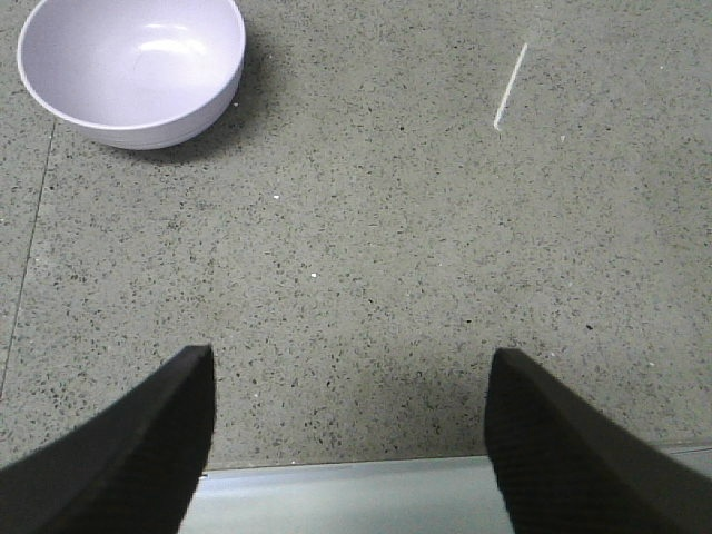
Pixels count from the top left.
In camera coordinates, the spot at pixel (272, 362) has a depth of 31.8 centimetres.
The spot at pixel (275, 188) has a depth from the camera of 36.4 centimetres.
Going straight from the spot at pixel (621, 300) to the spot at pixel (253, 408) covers 23.1 centimetres.
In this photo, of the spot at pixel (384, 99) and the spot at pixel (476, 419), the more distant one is the spot at pixel (384, 99).
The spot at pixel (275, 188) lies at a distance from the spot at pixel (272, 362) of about 11.5 centimetres.
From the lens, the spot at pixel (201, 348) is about 11.3 centimetres away.
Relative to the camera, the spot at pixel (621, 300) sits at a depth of 34.4 centimetres.
